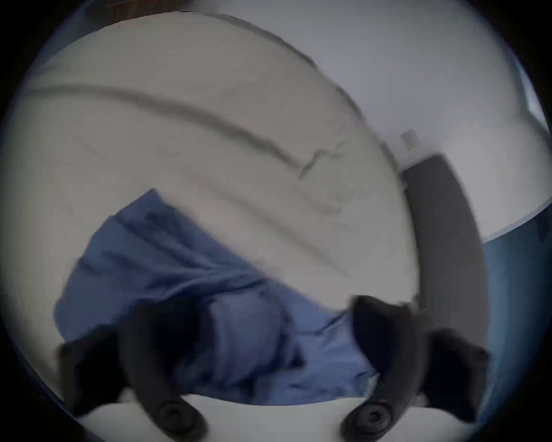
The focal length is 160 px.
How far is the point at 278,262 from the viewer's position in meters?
0.151

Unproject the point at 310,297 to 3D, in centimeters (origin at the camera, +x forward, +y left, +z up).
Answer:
(16.4, -3.7, -8.3)

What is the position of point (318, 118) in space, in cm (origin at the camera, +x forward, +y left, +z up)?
(30.2, -9.1, 22.4)

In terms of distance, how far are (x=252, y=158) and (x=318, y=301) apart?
176mm

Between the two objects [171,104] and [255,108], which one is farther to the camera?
[255,108]

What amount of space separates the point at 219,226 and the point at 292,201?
9.0 centimetres

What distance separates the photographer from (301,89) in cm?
31.8

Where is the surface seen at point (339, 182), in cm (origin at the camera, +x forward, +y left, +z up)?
(26.6, -11.0, 6.9)

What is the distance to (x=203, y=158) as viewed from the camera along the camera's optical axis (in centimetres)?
13.3

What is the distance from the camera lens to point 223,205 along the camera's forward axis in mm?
134

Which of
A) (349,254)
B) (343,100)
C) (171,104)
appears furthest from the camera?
(343,100)

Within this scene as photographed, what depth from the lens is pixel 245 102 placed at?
18.6 centimetres

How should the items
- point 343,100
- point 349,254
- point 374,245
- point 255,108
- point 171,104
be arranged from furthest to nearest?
point 343,100 → point 374,245 → point 349,254 → point 255,108 → point 171,104

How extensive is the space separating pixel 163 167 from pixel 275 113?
0.615ft

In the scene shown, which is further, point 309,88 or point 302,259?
point 309,88

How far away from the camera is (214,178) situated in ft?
0.444

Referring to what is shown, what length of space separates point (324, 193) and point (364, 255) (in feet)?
0.443

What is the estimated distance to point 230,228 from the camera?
0.133 metres

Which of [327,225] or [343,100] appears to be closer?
[327,225]

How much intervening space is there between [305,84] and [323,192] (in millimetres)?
368

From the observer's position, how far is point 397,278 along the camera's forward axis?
37.0 centimetres

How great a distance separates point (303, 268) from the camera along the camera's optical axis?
16.8 centimetres

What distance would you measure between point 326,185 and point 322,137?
0.116 metres
